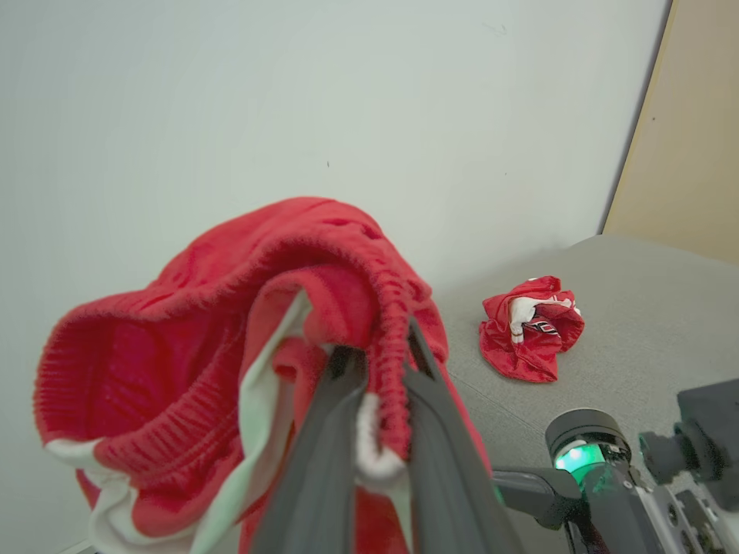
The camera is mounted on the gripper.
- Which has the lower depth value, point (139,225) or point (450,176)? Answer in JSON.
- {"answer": "point (139,225)"}
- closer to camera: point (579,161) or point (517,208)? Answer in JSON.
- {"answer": "point (517,208)"}
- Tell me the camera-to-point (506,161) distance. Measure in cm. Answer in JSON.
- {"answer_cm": 97.2}
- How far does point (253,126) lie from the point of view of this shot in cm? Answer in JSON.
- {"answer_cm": 52.4}
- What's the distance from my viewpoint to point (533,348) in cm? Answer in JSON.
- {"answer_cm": 55.7}
